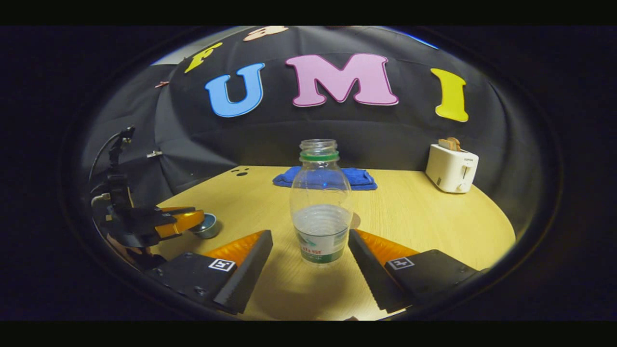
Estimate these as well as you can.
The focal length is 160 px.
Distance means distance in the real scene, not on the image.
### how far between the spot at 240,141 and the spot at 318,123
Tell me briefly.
They're about 38.4 cm apart.

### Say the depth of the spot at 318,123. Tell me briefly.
Looks like 55.3 cm.

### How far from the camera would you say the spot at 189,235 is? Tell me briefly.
Somewhere near 26.5 cm.

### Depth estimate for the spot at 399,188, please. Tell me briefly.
Estimated at 42.8 cm.

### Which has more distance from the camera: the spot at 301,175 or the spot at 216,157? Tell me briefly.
The spot at 216,157, by depth.

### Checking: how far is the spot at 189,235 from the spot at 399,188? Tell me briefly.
Looks like 62.0 cm.

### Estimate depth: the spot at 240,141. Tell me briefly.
Looks like 66.2 cm.

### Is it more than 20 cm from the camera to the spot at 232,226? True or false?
True

